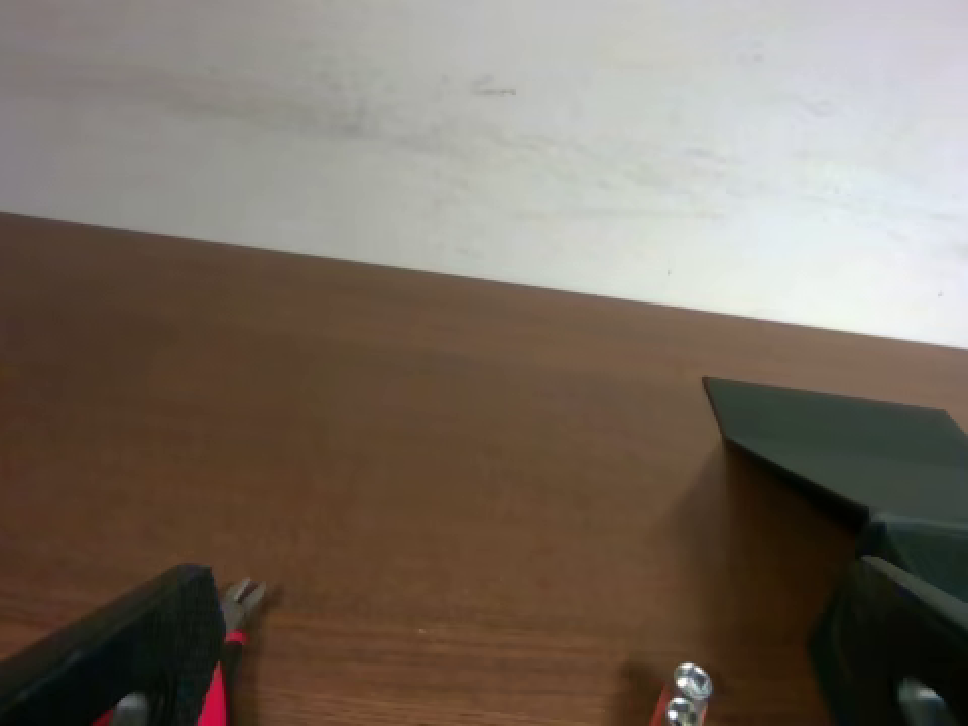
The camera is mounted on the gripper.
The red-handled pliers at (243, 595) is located 0.228 m from the end effector's fingertips.
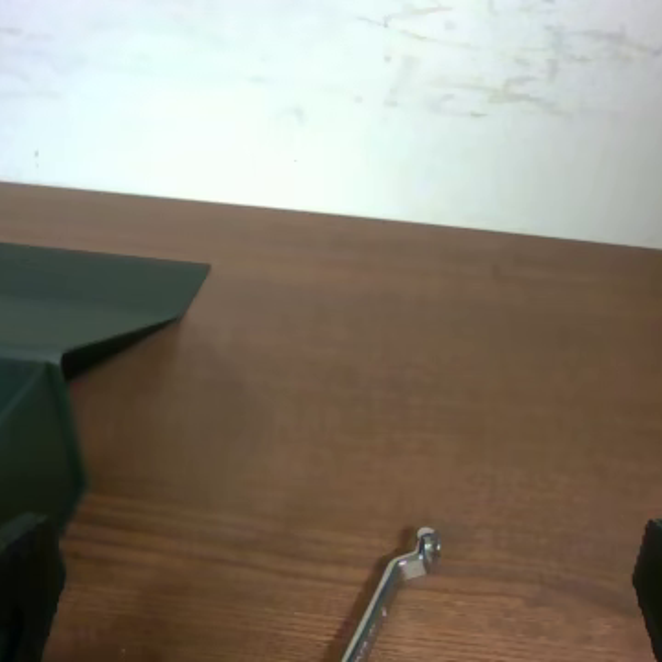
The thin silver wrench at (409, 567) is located 0.200 m from the end effector's fingertips.
